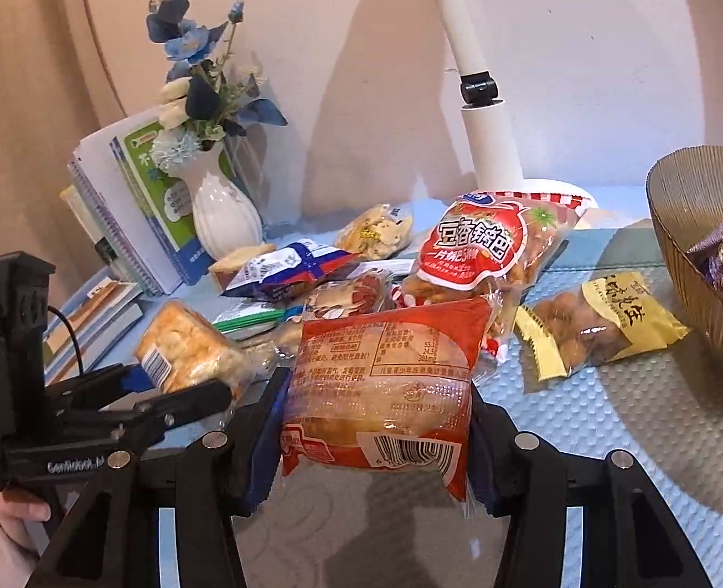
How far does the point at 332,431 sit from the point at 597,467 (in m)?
0.070

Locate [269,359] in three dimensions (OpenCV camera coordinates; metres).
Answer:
(-0.063, 0.045, 0.225)

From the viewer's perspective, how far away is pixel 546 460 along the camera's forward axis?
0.063 meters

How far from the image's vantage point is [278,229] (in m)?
0.552

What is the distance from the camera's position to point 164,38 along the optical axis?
0.295m

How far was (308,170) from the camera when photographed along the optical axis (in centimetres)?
49.0

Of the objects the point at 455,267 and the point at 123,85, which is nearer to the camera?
the point at 455,267

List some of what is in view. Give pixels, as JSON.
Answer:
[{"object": "ribbed bowl", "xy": [702, 271]}]

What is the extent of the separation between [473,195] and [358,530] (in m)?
0.209

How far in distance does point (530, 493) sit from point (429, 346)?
0.164 feet

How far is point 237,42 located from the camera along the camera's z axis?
38.4 centimetres

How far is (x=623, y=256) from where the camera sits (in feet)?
0.604

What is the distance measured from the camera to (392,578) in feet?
0.338

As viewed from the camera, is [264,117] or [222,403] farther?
[264,117]

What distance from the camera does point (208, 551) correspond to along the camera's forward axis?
4.3cm

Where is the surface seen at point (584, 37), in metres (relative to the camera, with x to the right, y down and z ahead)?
(0.222, -0.255, 0.214)

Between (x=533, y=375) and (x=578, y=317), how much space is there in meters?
0.039

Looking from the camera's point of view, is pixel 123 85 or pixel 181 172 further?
pixel 123 85
